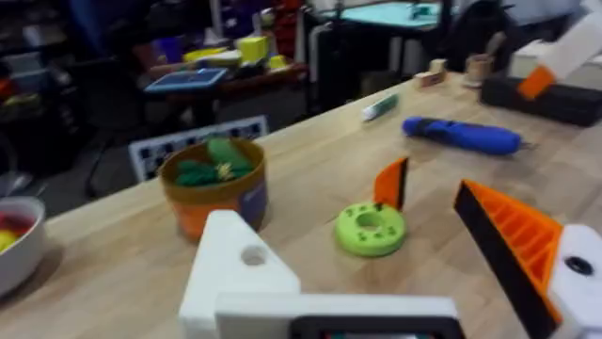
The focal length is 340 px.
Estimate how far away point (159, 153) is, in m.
1.56
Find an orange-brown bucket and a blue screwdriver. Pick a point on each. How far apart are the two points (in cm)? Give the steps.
Orange-brown bucket: pixel (239, 194), depth ~ 42.1 cm
Blue screwdriver: pixel (494, 140), depth ~ 58.1 cm
Difference across the image ~ 41.3 cm
Depth difference = 58.1 - 42.1 = 16.0 cm
Distance = sqrt(difference across the image**2 + depth difference**2) = sqrt(41.3**2 + 16.0**2) = 44.3 cm
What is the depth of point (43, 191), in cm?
244.6
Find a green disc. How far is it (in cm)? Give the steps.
Pixel: (371, 225)
Opposite edges: (336, 229), (404, 229)
Size in pixels = 404 - 336 = 68 px
Physical size ~ 8.5 cm
Distance from the camera = focal length * physical size / size in pixels = 340 * 8.5 / 68 = 42.5 cm
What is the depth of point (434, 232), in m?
0.45
